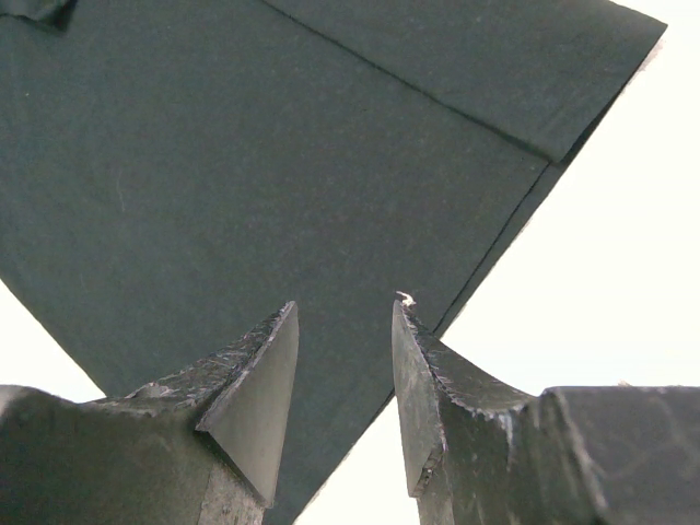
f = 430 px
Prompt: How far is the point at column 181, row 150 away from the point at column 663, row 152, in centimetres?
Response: Straight line: 33 cm.

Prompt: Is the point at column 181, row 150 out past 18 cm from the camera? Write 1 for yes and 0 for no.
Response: 1

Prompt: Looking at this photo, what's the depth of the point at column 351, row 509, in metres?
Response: I'd estimate 0.29 m.

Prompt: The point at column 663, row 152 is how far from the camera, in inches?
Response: Looks like 10 in.

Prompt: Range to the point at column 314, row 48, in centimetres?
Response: The depth is 31 cm.

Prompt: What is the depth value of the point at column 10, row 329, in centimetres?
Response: I'd say 38 cm.

